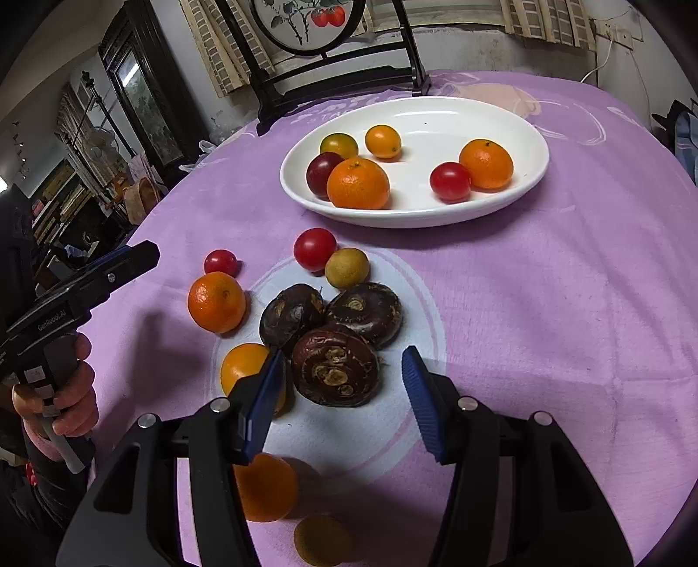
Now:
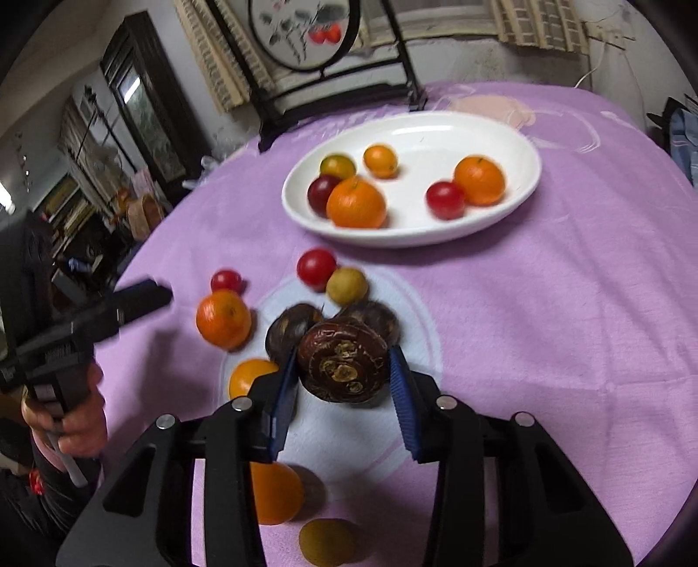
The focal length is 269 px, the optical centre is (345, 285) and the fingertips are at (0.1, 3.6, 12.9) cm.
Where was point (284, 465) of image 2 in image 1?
[277, 458]
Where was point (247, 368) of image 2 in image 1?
[240, 353]
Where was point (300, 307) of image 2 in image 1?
[297, 290]
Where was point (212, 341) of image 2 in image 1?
[205, 324]
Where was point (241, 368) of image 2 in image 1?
[234, 353]
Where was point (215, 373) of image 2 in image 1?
[208, 357]
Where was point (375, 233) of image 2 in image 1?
[377, 213]
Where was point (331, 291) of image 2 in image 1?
[330, 273]
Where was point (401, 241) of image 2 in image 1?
[404, 223]
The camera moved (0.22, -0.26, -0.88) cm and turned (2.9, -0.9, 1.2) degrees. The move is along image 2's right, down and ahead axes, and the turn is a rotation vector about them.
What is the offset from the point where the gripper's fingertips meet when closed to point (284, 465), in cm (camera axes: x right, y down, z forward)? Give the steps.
In image 1: (277, 458)
Lens distortion: too large to triangulate
Depth by eye: about 10.7 cm
Right of the camera: about -3.0 cm
Down from the camera: about 8.8 cm
Offset = (right, down, depth) - fingertips = (-3.0, 8.8, 10.7) - (0.1, 3.6, 12.9) = (-3.1, 5.2, -2.2) cm
Between the fingers? no
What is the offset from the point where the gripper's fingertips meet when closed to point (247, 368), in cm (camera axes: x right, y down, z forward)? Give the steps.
In image 1: (240, 353)
Lens distortion: small
Corrected for the turn = (240, 353) rotated by (-2.9, 0.9, -1.2) degrees = (245, 369)
Parallax in x = 245 - 247 = -2 px, too small to triangulate
Depth by eye: about 13.6 cm
Right of the camera: about -5.4 cm
Down from the camera: about 4.6 cm
Offset = (right, down, depth) - fingertips = (-5.4, 4.6, 13.6) - (0.1, 3.6, 12.9) = (-5.5, 1.0, 0.7) cm
Between the fingers? no
